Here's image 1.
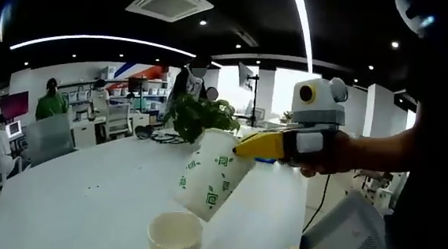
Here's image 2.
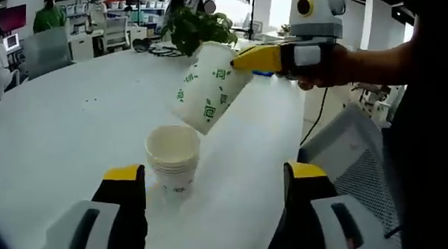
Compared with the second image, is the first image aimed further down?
no
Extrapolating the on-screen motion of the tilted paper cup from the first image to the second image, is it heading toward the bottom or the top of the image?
the top
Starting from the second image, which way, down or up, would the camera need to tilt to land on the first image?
up
